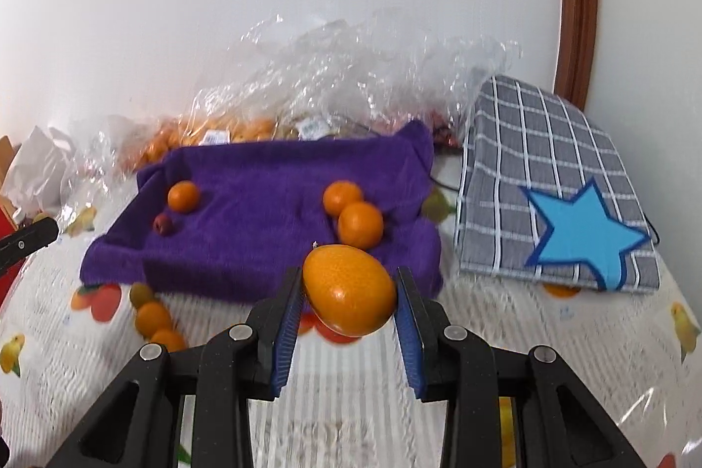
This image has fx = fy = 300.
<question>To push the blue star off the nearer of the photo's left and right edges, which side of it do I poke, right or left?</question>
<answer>Left</answer>
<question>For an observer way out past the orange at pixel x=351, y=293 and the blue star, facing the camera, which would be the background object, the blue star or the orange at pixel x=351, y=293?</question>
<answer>The orange</answer>
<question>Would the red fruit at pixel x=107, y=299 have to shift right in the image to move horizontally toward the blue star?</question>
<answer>Yes</answer>
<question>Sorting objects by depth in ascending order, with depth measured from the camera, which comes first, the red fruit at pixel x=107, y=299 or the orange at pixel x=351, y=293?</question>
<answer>The orange</answer>
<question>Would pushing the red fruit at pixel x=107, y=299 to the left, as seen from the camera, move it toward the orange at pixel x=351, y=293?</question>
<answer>No</answer>
